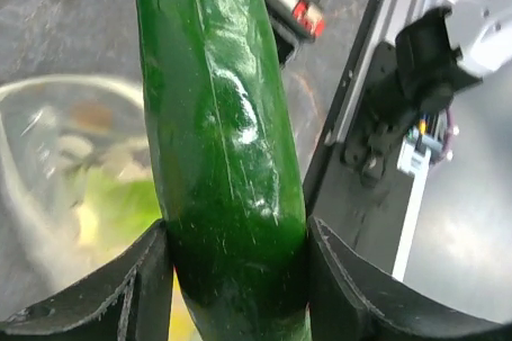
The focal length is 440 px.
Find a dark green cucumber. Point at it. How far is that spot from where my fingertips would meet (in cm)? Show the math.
Where the fingertips would meet: at (242, 230), depth: about 14.9 cm
Dark green cucumber: at (226, 176), depth: about 11.4 cm
Ahead = object depth - fingertip depth = 11.4 - 14.9 = -3.5 cm
Right of the fingertips: about -0.4 cm
Down from the fingertips: about -1.8 cm
Distance = sqrt(ahead^2 + right^2 + down^2) = sqrt((-3.5)^2 + (-0.4)^2 + (-1.8)^2) = 4.0 cm
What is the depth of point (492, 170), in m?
0.60
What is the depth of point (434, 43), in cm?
42.7
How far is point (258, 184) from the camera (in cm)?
11.6
